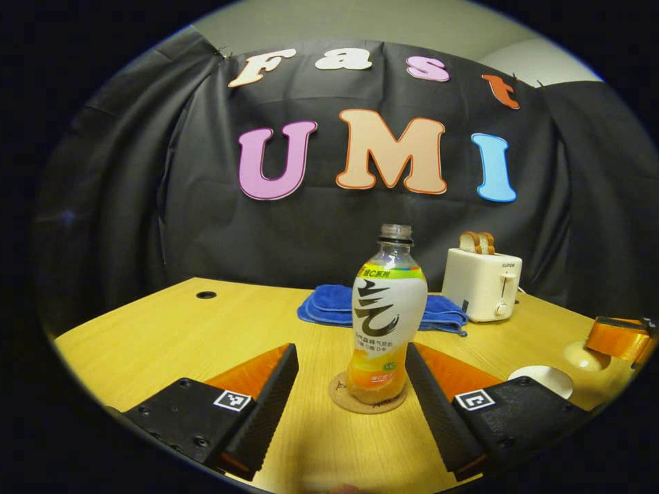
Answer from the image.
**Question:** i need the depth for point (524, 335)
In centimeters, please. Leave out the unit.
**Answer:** 27.2

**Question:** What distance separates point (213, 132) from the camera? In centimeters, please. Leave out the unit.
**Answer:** 63.2

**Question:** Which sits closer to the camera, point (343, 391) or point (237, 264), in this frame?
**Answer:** point (343, 391)

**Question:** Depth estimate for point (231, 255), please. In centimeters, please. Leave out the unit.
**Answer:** 67.7

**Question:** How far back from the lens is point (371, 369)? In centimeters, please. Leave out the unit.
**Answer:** 16.2

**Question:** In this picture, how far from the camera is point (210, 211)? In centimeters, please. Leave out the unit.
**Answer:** 66.2

